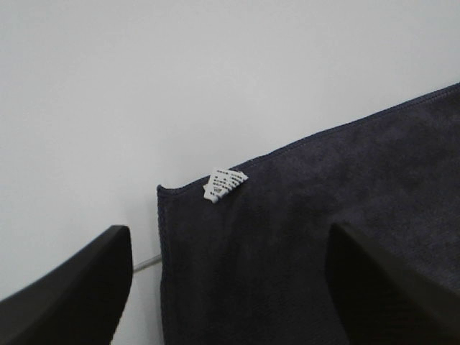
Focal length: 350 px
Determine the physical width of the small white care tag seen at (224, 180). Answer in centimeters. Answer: 2.3 cm
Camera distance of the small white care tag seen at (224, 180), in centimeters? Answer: 22.1 cm
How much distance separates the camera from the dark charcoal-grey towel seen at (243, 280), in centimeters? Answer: 18.6 cm
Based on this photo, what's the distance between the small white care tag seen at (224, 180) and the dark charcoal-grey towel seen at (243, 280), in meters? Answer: 0.062 m
